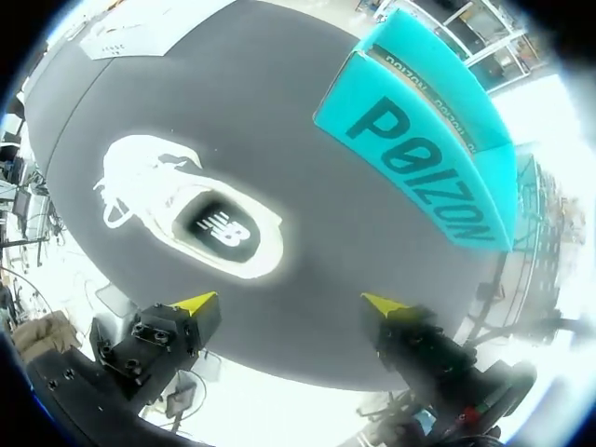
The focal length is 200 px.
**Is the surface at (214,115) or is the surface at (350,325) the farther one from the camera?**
It would be the surface at (350,325).

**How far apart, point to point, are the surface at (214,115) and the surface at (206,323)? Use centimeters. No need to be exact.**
It comes to 28 centimeters.

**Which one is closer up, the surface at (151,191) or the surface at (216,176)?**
Should be the surface at (151,191).

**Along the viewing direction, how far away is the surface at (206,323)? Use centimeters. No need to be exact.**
About 9 centimeters from the camera.

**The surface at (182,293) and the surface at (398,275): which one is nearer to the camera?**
the surface at (182,293)

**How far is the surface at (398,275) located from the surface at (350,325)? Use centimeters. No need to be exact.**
Just about 12 centimeters.

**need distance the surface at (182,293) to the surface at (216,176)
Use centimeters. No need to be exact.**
That's roughly 18 centimeters.

